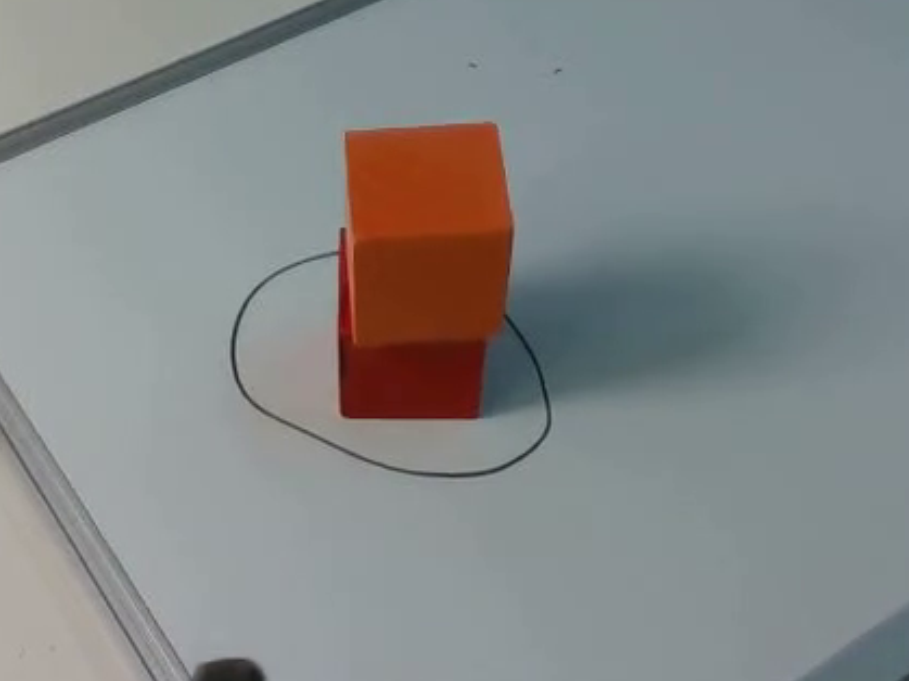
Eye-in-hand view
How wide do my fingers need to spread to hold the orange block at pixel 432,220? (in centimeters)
Around 4.9 cm
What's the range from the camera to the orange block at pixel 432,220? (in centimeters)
Around 40.2 cm
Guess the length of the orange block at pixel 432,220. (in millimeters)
Around 69 mm
